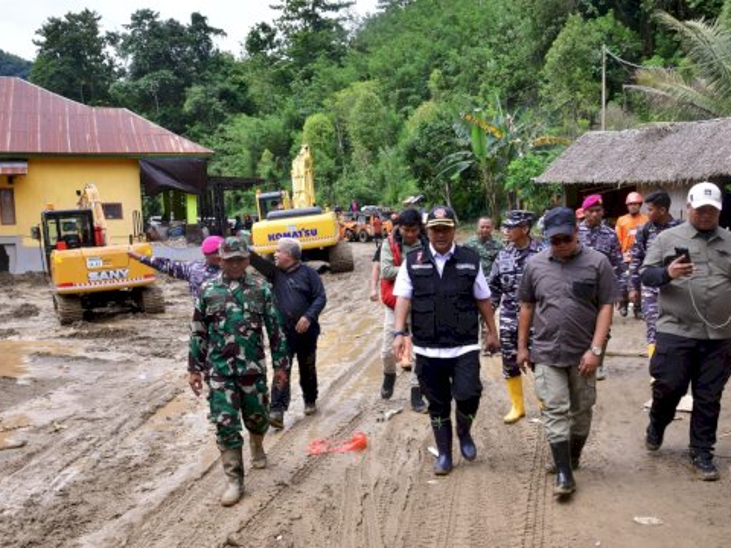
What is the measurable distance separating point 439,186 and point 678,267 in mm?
27773

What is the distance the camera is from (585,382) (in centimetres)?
479

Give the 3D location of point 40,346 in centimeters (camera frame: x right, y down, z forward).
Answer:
(-533, 119, 1306)

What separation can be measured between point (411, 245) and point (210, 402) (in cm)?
248

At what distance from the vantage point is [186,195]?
37415 mm

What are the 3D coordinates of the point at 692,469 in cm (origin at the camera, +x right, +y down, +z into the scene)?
(211, 127, 500)

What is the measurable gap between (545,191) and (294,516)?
71.8 feet

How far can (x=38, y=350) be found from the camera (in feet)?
41.2

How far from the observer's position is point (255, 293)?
215 inches

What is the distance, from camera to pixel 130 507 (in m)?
5.27

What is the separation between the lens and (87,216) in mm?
17935

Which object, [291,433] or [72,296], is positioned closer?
[291,433]

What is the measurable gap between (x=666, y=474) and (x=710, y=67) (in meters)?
21.3

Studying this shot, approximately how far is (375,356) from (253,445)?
14.8 feet

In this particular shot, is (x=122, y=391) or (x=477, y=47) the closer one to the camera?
(x=122, y=391)

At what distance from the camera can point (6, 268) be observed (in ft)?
90.4

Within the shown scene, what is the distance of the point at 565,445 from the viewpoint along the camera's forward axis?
4.63 meters

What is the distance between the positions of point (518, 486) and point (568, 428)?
0.59m

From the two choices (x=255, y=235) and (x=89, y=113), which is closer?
(x=255, y=235)

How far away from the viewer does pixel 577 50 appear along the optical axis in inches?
1220

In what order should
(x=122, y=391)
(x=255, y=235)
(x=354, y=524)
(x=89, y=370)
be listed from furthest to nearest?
(x=255, y=235) → (x=89, y=370) → (x=122, y=391) → (x=354, y=524)

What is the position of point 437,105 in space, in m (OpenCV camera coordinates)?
(3.84, -8.92, 41.42)

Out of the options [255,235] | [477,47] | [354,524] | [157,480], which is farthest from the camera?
[477,47]
